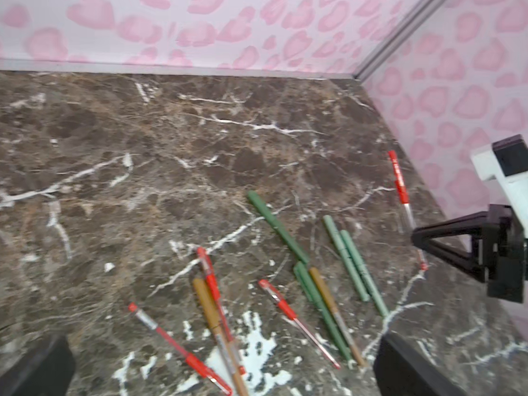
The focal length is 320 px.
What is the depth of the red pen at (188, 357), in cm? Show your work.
True span ~ 14.9 cm
Edges: (128, 306), (232, 395)
Span in the image = sqrt((232 - 128)**2 + (395 - 306)**2) = 137 px
Distance from the camera = focal length * true span / span in the image = 320 * 14.9 / 137 = 34.8 cm
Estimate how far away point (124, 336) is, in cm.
35.0
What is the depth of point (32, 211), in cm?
37.2
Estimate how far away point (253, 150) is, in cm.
57.0
